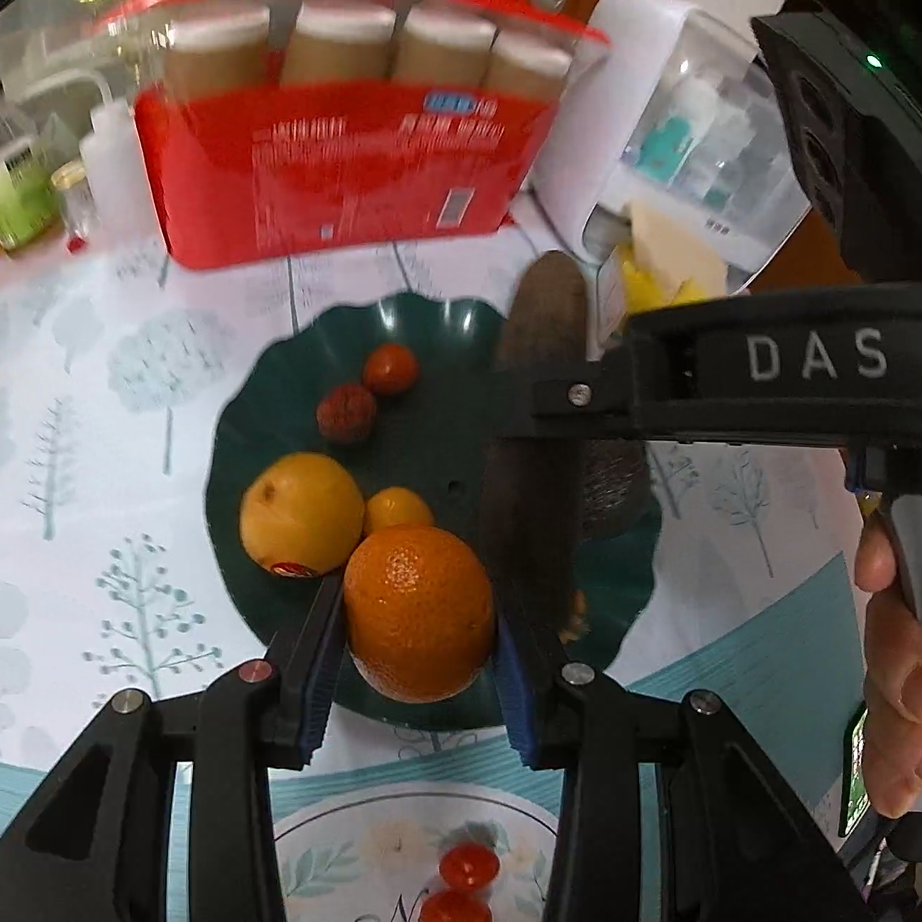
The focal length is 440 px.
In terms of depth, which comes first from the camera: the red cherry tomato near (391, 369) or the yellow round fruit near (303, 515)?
The yellow round fruit.
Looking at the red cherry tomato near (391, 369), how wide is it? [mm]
29 millimetres.
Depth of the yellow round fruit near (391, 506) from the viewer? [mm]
187 millimetres.
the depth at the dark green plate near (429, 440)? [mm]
235 millimetres.
